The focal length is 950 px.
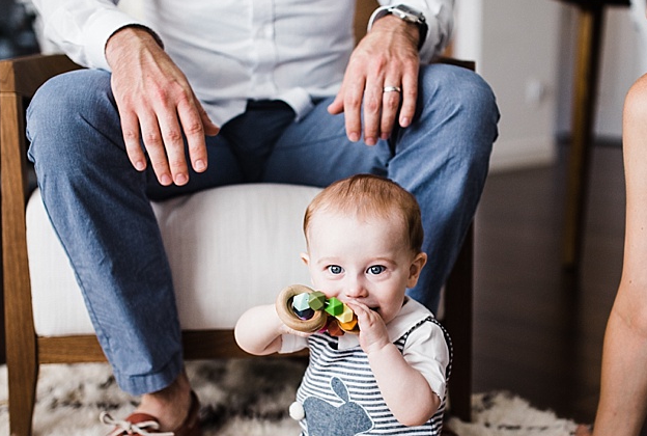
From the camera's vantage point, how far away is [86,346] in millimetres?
1354

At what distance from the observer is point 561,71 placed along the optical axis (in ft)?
17.5

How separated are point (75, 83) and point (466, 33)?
334 centimetres

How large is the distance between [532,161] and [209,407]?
3406mm

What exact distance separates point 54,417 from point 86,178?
48cm

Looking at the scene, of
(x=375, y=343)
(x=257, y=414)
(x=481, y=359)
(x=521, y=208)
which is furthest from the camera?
(x=521, y=208)

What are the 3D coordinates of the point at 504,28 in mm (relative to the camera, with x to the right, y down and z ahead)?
(837, -874, 4418)

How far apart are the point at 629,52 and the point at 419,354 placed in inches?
174

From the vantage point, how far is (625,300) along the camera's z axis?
1.12 meters

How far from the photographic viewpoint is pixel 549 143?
4751 mm

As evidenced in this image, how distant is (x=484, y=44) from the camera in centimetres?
432

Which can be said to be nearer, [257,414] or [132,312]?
[132,312]

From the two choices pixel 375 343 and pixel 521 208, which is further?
pixel 521 208

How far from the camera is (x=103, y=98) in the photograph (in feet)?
4.03

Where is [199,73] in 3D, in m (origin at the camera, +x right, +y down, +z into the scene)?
(-0.18, -0.21, 1.43)

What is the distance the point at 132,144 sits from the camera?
116 cm

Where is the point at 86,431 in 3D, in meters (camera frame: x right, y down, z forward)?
(-0.35, 0.32, 1.43)

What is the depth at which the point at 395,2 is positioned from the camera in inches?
55.2

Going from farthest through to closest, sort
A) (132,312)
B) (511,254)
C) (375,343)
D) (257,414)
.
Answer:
(511,254) → (257,414) → (132,312) → (375,343)

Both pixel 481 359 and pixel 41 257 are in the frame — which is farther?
pixel 481 359

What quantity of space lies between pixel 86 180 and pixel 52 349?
287 millimetres

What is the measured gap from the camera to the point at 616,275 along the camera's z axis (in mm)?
2425

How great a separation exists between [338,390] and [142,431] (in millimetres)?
355
